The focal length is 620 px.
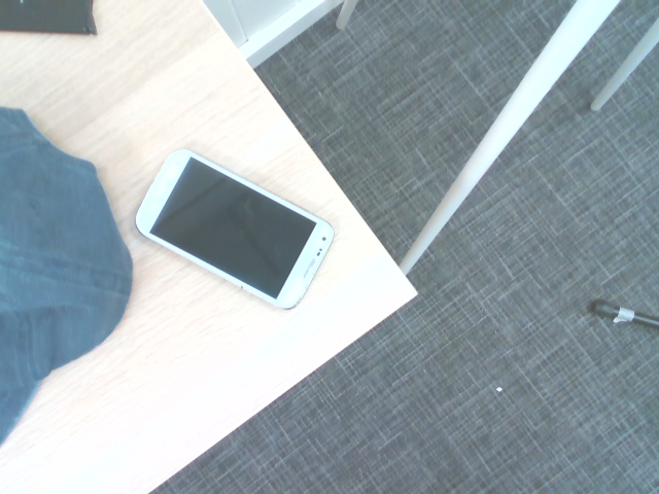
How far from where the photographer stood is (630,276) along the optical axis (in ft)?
3.676

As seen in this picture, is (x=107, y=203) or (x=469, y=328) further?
(x=469, y=328)

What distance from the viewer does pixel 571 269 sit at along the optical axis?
112.1 centimetres

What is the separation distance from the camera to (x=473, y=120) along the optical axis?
1149mm

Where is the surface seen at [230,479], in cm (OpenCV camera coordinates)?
(-17.7, 41.9, 110.6)

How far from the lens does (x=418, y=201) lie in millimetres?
1144

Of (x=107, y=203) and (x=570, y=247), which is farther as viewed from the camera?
(x=570, y=247)

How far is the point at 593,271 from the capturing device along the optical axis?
1.121 m

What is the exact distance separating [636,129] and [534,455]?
61.0cm

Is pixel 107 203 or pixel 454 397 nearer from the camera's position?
pixel 107 203

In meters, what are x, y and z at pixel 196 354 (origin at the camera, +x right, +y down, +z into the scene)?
(-0.092, 0.078, 0.428)

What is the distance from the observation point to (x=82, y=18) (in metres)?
0.436

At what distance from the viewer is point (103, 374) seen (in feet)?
1.408

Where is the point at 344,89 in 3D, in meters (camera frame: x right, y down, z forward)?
(0.025, -0.281, 1.154)

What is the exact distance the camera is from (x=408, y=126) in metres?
1.149

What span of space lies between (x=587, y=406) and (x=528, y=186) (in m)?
0.400

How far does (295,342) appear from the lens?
427 millimetres

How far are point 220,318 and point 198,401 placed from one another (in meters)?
0.059

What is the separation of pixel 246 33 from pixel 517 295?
65.9cm

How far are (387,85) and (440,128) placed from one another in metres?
0.124

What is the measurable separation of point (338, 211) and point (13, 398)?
252 mm
